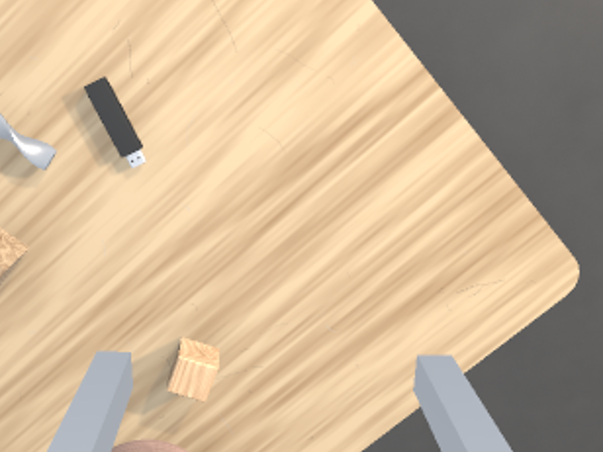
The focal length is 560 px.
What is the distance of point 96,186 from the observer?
0.28 meters

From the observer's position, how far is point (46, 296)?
0.30 meters

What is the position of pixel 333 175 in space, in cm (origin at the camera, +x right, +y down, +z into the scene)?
(1.6, -2.7, 29.8)

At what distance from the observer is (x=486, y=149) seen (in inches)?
11.98

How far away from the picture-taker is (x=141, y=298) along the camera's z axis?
304mm

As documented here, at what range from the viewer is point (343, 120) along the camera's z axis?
290mm

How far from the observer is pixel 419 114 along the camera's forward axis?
29.4 cm

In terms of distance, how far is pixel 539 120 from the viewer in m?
0.31

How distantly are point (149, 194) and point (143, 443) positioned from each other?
0.15 m

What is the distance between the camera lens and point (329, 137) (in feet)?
0.96

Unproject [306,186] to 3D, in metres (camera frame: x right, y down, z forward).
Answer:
(0.002, -0.021, 0.297)
